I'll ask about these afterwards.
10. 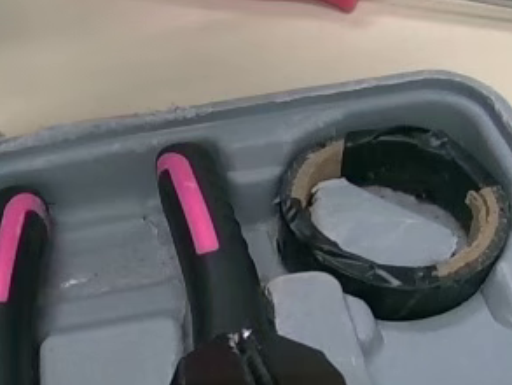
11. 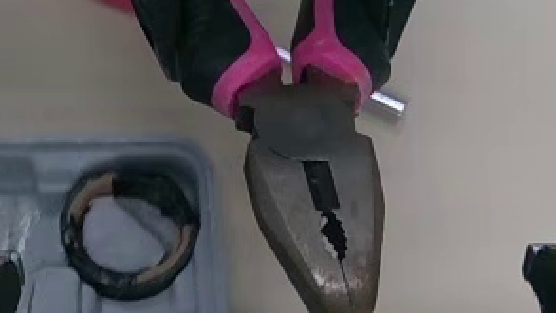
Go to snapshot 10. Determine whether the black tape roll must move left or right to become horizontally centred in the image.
left
